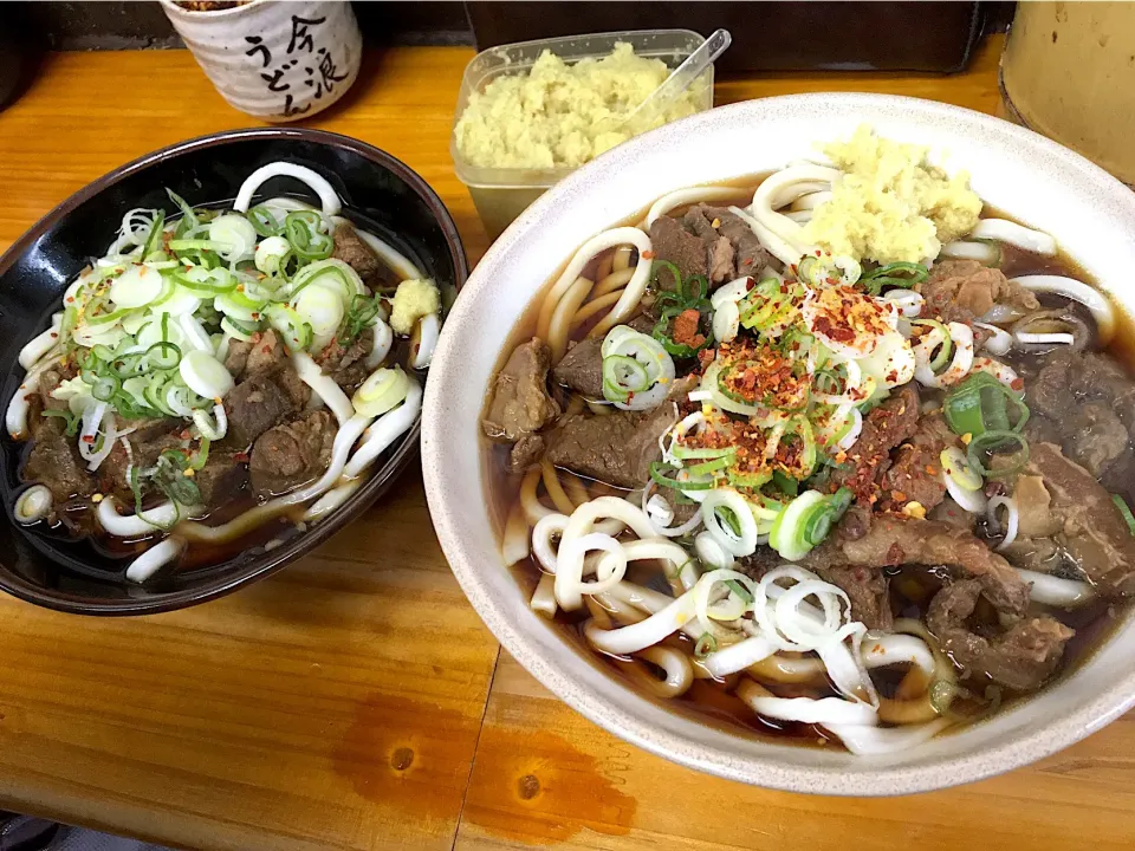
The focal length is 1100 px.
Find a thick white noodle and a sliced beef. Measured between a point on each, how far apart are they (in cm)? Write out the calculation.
Thick white noodle: pixel (286, 499), depth ≈ 37.4 cm
Sliced beef: pixel (931, 552), depth ≈ 30.4 cm
Difference across the image ≈ 19.7 cm
Depth difference = 37.4 - 30.4 = 7.0 cm
Straight-line distance = √(difference across the image² + depth difference²) = √(19.7² + 7.0²) = 20.9 cm
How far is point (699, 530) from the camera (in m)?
0.325
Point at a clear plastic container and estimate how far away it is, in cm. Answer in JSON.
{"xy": [520, 58], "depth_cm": 45.7}
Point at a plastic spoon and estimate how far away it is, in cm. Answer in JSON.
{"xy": [681, 76], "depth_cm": 42.1}
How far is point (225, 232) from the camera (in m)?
0.402
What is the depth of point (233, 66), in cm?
46.0
